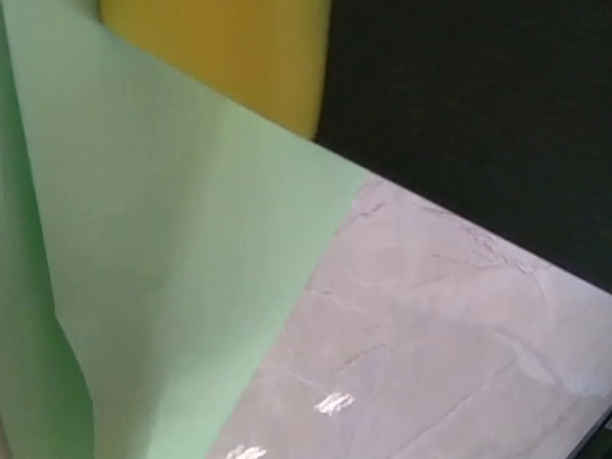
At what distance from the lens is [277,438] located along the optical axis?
0.438 feet

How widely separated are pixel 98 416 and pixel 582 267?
73 mm

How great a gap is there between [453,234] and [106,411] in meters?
0.104

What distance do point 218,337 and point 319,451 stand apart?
0.163 ft

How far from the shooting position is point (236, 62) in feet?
0.204

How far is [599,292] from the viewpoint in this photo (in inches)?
11.51

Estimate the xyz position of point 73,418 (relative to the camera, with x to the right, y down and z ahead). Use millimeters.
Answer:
(-34, 28, 94)

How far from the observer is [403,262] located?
155mm

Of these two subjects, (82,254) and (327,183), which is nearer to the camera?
(82,254)

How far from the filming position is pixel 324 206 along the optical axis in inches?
5.02

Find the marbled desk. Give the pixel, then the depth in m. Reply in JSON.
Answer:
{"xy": [445, 350], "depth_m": 0.184}

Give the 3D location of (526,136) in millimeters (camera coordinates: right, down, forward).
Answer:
(19, -8, 56)

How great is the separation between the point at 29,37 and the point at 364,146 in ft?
0.149

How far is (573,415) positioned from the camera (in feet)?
1.016

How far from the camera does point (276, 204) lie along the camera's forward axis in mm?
117

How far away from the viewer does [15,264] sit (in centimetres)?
8.2

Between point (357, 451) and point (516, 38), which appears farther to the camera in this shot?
point (357, 451)

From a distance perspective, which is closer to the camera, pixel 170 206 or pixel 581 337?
pixel 170 206
